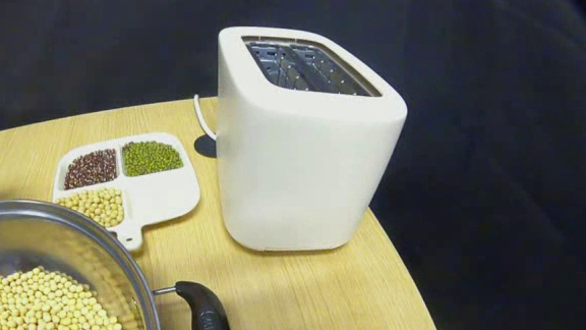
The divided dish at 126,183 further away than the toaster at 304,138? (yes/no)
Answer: Yes
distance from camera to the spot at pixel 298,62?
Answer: 0.298 metres
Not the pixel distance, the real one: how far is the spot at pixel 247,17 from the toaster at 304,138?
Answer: 0.400 metres
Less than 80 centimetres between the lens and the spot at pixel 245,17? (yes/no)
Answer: Yes
